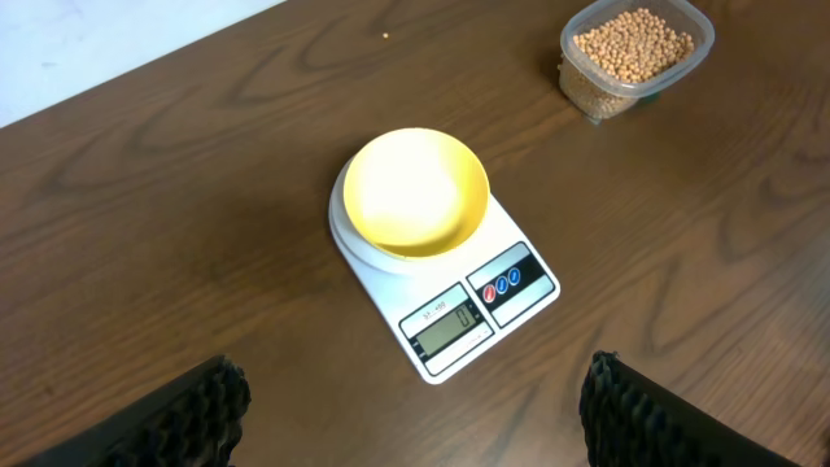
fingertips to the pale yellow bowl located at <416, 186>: 0.309 meters
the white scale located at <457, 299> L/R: right
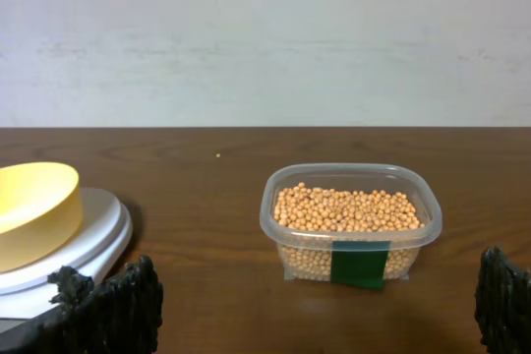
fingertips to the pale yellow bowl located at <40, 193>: 0.358 meters
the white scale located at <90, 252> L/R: left
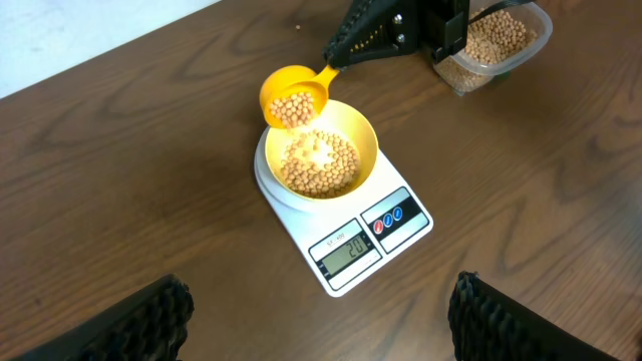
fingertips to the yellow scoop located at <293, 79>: 0.226 meters
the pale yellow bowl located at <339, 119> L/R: right
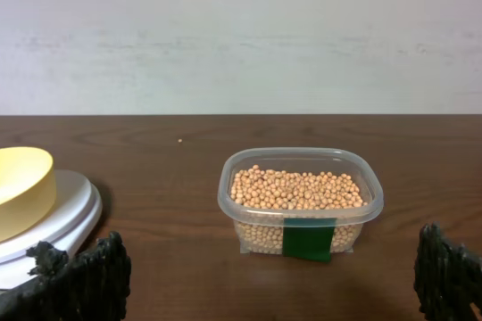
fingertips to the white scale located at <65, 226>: 0.281 meters
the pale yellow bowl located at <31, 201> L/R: left
